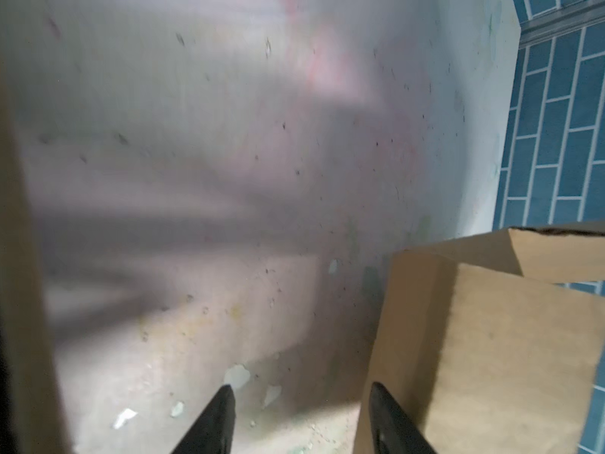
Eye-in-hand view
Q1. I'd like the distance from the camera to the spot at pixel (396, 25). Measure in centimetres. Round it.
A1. It's about 23 centimeters away.

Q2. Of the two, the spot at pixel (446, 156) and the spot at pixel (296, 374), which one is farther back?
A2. The spot at pixel (446, 156), it's more distant.

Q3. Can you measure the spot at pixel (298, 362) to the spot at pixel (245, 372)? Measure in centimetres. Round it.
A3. Best guess: 5 centimeters.

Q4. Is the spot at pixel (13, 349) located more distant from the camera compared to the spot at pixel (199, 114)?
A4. no

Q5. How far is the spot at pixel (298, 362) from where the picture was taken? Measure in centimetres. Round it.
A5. Depth: 18 centimeters.

